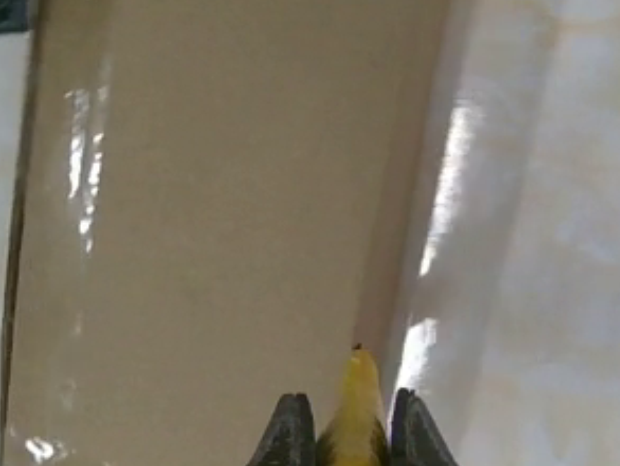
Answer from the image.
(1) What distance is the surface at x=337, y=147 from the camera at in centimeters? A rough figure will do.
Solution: 21
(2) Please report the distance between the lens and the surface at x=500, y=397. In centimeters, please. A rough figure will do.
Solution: 24
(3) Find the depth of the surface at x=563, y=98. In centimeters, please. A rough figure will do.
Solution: 23
